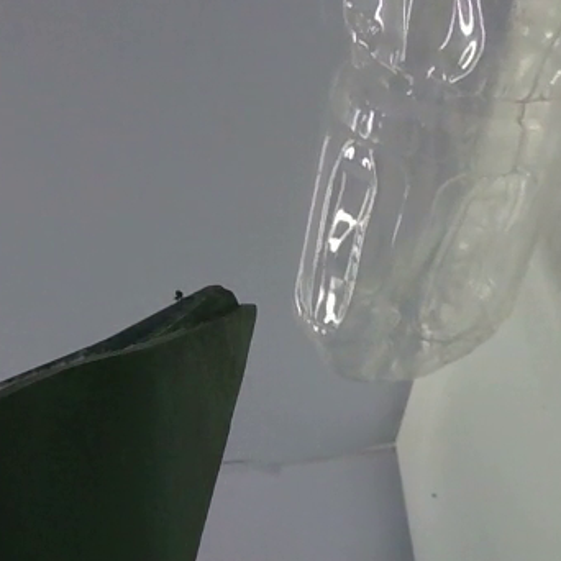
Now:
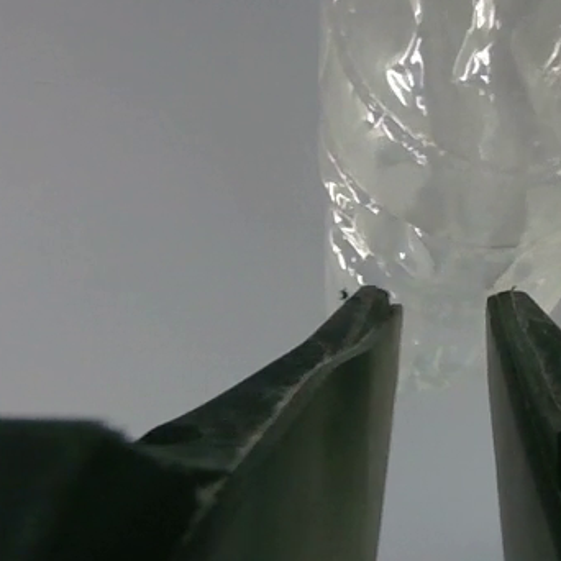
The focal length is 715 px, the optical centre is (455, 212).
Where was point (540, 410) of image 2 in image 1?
on the gripper
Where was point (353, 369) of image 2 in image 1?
on the gripper
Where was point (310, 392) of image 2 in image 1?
on the gripper
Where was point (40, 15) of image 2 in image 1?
out of view
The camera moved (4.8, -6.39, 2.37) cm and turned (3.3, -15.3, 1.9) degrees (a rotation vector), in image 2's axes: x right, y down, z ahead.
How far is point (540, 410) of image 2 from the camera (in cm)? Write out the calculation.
In image 1: it moves with the camera, so can't triangulate
Depth ~ 8.2 cm
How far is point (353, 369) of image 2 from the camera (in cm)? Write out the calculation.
In image 1: it moves with the camera, so can't triangulate
Depth ~ 9.5 cm
